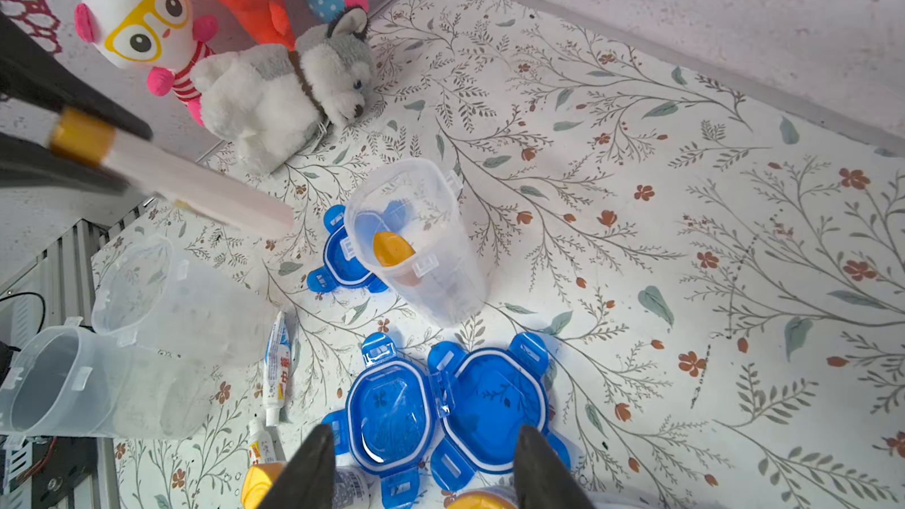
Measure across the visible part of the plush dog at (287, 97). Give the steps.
Actual size ≈ 21.0 cm
Edge pixels: (205, 126), (370, 68)
Size in pixels = √((370 - 205)² + (126 - 68)²) = 175 px
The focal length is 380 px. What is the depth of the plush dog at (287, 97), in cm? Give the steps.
Distance from the camera = focal length · actual size / size in pixels = 380 · 21.0 / 175 = 45.6 cm
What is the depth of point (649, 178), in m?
0.355
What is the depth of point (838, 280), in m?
0.273
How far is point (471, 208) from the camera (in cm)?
40.3
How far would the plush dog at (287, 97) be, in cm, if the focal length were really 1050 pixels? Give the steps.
Distance from the camera = focal length · actual size / size in pixels = 1050 · 21.0 / 175 = 126.0 cm
